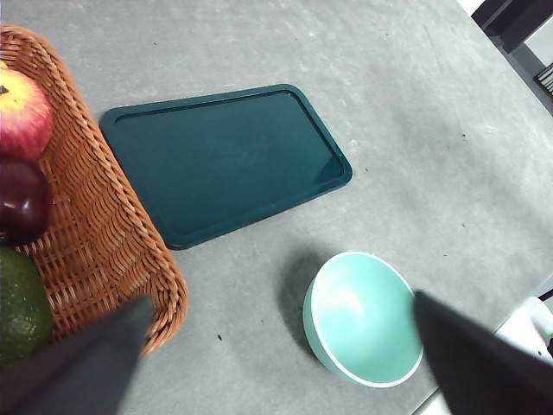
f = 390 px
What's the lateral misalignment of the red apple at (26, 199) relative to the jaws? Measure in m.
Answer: 0.18 m to the left
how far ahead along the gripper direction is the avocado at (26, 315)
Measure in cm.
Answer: 10 cm
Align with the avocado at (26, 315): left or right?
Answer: left
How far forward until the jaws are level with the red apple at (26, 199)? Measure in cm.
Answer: 15 cm
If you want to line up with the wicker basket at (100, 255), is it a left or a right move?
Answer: left
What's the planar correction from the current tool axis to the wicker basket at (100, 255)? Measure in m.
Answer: 0.15 m to the left / 0.08 m down
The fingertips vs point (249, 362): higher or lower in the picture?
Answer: higher
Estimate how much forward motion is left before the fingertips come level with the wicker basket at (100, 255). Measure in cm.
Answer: 18 cm
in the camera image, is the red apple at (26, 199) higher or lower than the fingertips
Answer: higher
